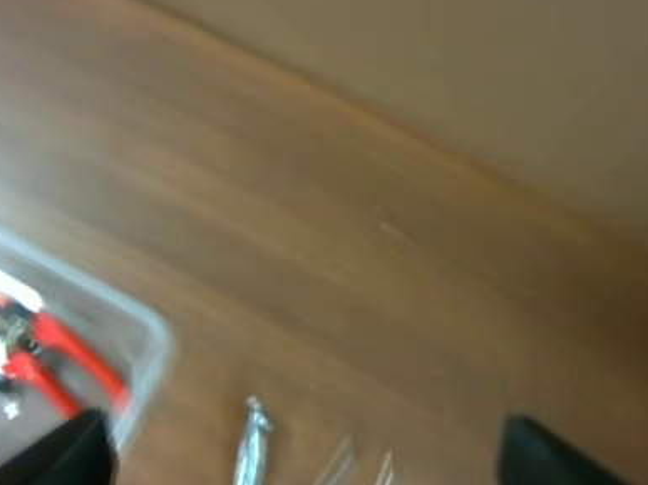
Estimate the camera's range to the spot at pixel x=91, y=474.
A. 6.1 in B. 11.2 in C. 3.3 in
-> C.
what depth is the spot at pixel x=447, y=64 at
A. 18.3 in B. 85.4 in C. 39.5 in
-> A.
depth from camera for the spot at pixel x=481, y=104
A. 19.4 in B. 10.8 in
-> A.
